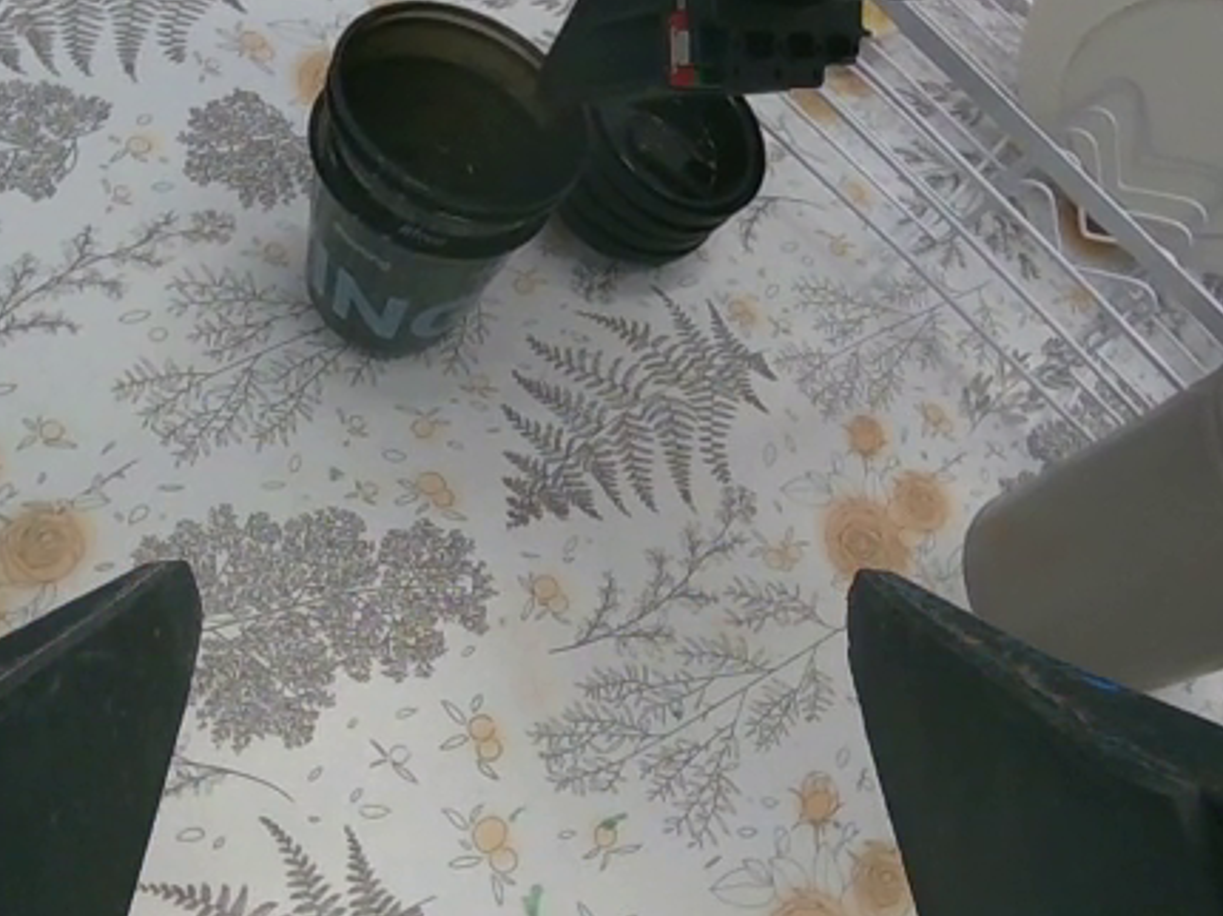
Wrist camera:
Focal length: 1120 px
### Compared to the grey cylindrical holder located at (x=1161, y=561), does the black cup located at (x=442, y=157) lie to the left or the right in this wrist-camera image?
Left.

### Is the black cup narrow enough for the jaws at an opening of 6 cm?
Nope.

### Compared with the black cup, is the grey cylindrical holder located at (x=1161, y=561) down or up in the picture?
Down.

